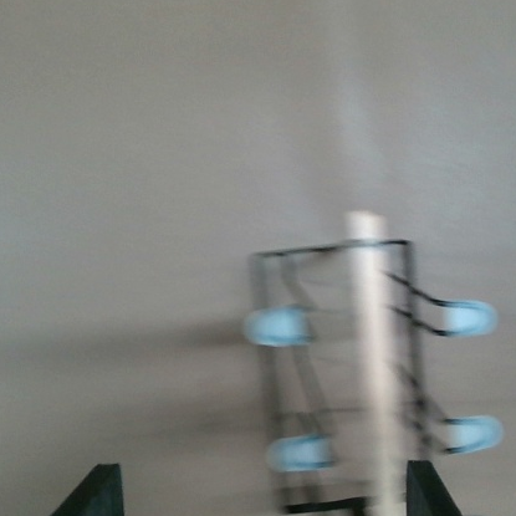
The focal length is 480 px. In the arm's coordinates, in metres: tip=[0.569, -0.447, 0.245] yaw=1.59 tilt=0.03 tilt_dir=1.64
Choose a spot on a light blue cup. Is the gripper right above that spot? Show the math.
Light blue cup: pixel (281, 326)
Where the gripper would land: (277, 336)
Error right in the image ≈ 0.003 m
Error up in the image ≈ 0.008 m
Image right, in the arm's axes = (cos(yaw), sin(yaw)) = (cos(1.59), sin(1.59)) = (-0.019, 1.000)
Image up, in the arm's axes = (-sin(yaw), cos(yaw)) = (-1.000, -0.019)
Move = error right · image right + error up · image up = 0.003 · (-0.019, 1.000) + 0.008 · (-1.000, -0.019) = (-0.008, 0.003) m
Goal = tip + move = (0.569, -0.447) + (-0.008, 0.003) = (0.561, -0.444) m
Distance to move = √((-0.008)² + 0.003²) = 0.009 m
Lined up (within 0.02 m)? 0.009 < 0.02, so yes
